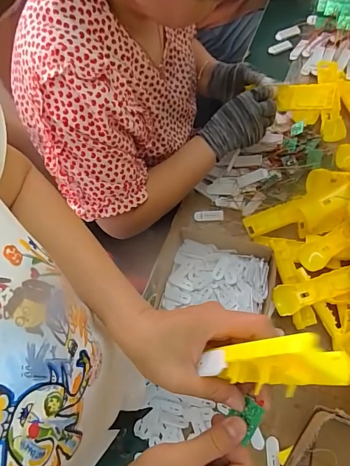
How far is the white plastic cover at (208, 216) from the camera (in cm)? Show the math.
Edge pixels: (193, 217), (224, 215)
Real size ~ 6.1 cm
Size in pixels = sqrt((224 - 193)**2 + (217 - 215)**2) = 31 px
Focal length ~ 360 px
Depth = focal length * real size / size in pixels = 360 * 6.1 / 31 = 70.8 cm
